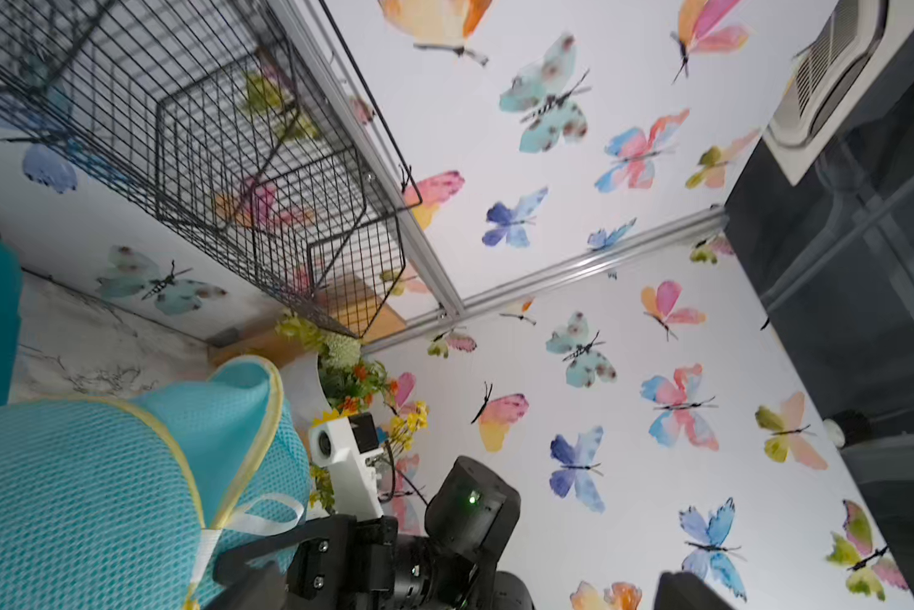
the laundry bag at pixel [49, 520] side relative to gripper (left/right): left
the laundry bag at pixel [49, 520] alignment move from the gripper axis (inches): left: 7.1 and down: 2.1
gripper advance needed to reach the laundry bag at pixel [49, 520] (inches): 2.6
